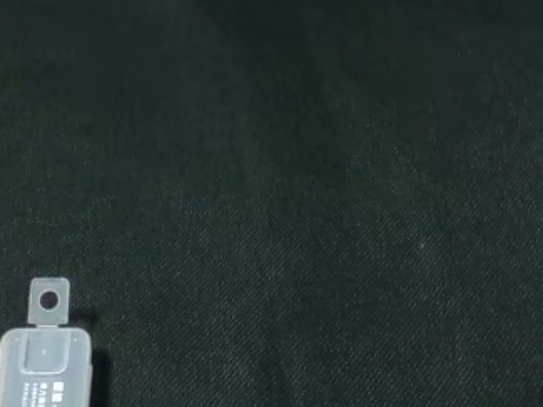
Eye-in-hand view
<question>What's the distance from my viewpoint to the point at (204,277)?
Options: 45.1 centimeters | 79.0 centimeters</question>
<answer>45.1 centimeters</answer>
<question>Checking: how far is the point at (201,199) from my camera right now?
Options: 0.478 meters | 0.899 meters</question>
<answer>0.478 meters</answer>
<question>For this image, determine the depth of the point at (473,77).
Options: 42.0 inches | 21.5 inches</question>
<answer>21.5 inches</answer>
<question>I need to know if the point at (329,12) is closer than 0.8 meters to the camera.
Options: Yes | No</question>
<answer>Yes</answer>
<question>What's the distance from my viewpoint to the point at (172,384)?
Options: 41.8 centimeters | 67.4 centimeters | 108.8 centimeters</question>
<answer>41.8 centimeters</answer>
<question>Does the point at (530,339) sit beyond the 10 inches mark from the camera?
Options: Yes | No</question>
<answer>Yes</answer>
